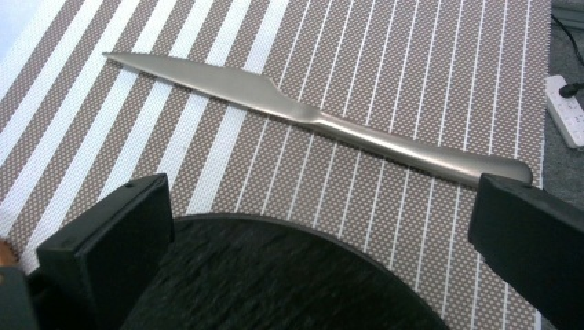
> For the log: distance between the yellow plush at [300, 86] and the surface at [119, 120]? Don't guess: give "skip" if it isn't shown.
skip
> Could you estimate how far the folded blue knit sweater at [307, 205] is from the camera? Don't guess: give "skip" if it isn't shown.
skip
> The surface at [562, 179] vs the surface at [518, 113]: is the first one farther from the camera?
yes
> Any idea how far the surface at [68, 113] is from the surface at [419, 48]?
about 0.200m
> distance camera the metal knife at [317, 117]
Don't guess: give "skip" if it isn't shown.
about 0.153m
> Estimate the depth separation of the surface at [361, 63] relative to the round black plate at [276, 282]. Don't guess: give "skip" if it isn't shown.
about 0.049m
